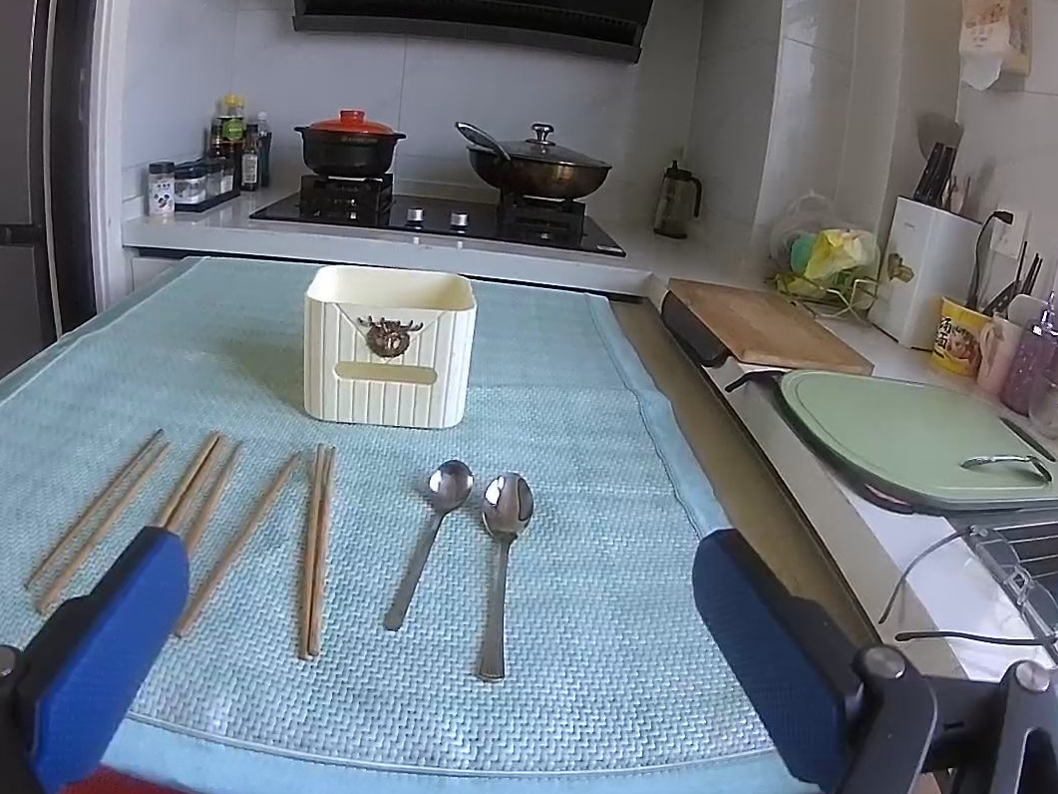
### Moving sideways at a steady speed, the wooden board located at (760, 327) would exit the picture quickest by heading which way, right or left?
right

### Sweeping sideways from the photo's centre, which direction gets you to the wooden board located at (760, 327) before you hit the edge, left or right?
right

